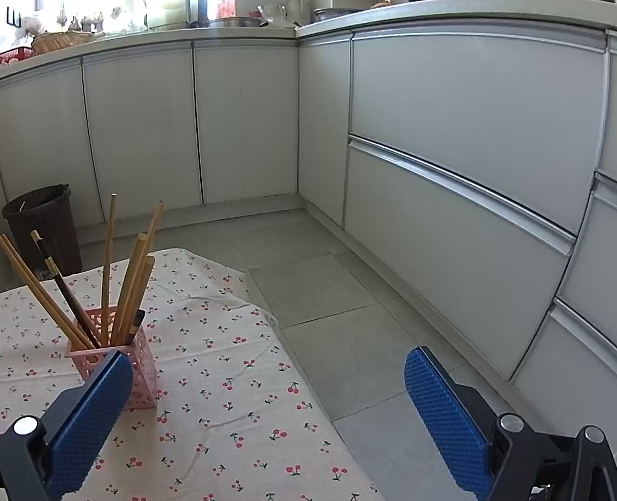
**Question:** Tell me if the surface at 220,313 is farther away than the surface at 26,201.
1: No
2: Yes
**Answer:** 1: No

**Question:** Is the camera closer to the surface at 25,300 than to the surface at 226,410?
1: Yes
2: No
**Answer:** 2: No

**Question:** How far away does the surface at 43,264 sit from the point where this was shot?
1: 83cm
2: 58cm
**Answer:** 1: 83cm

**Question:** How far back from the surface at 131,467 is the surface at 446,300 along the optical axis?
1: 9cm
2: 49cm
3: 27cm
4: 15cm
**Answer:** 2: 49cm

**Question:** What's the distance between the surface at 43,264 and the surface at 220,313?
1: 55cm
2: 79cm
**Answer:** 2: 79cm

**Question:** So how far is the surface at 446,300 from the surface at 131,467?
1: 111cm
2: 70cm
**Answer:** 2: 70cm

